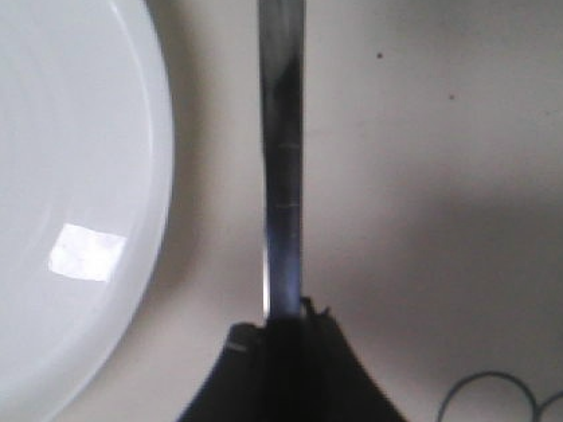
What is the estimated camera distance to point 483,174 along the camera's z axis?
174 millimetres

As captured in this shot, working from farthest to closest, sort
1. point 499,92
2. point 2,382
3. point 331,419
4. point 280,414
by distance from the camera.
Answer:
point 2,382 → point 499,92 → point 280,414 → point 331,419

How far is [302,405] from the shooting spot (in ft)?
0.338

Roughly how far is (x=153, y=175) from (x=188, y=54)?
1.41 inches

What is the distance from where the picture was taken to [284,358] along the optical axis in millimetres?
106

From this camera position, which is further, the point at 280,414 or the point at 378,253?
the point at 378,253

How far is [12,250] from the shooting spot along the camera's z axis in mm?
194

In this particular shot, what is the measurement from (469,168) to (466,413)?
65mm

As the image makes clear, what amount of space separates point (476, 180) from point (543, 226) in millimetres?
20

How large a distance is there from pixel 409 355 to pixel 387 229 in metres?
0.034

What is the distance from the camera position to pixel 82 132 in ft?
0.609

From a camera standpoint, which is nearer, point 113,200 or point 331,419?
point 331,419

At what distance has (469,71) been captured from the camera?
172mm

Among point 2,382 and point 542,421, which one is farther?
point 2,382

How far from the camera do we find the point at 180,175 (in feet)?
0.599

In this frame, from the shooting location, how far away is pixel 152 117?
16.7 centimetres

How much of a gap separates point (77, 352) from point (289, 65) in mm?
127

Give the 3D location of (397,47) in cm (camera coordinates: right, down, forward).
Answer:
(3.1, -4.3, 17.4)

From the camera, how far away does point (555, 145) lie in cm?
17.1

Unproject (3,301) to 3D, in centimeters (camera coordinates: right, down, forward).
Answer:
(-8.2, 2.7, 19.6)

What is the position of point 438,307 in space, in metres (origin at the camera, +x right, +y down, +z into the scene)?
(0.042, 0.025, 0.178)

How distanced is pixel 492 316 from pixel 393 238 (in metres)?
0.033

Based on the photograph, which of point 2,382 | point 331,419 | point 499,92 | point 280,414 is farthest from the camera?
point 2,382
